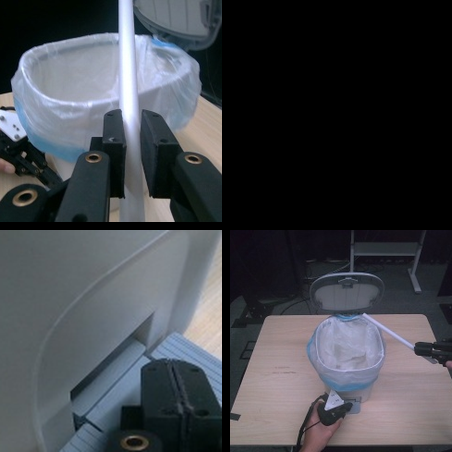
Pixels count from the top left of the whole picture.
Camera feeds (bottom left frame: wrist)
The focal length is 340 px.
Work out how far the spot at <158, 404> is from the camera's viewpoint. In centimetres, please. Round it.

8 cm

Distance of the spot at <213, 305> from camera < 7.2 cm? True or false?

false

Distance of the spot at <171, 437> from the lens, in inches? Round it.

3 in

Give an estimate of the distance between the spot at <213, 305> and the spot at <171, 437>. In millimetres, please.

107 mm

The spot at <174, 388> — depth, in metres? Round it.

0.08 m

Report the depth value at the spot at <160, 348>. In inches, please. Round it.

4 in

